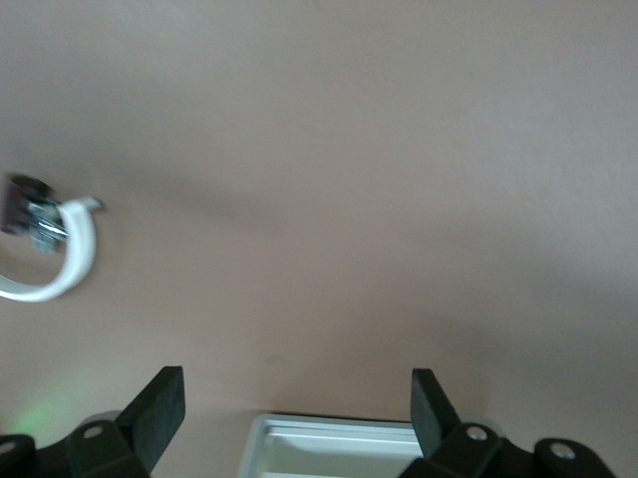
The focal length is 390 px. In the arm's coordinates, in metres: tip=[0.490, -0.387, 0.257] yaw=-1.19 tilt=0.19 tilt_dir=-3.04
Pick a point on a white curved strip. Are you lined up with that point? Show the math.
White curved strip: at (74, 211)
Where the gripper would land: (325, 235)
Gap right in the picture ≈ -0.261 m
Gap up in the picture ≈ 0.032 m
Picture right, in the arm's axes = (cos(yaw), sin(yaw)) = (cos(-1.19), sin(-1.19)) = (0.372, -0.928)
Picture up, in the arm's axes = (-sin(yaw), cos(yaw)) = (0.928, 0.372)
Move = gap right × picture right + gap up × picture up = -0.261 × (0.372, -0.928) + 0.032 × (0.928, 0.372) = (-0.067, 0.254) m
New position = tip + move = (0.490, -0.387) + (-0.067, 0.254) = (0.423, -0.133) m
Distance to move = √((-0.067)² + 0.254²) = 0.263 m
Lined up (within 0.02 m)? 0.263 ≥ 0.02, so no
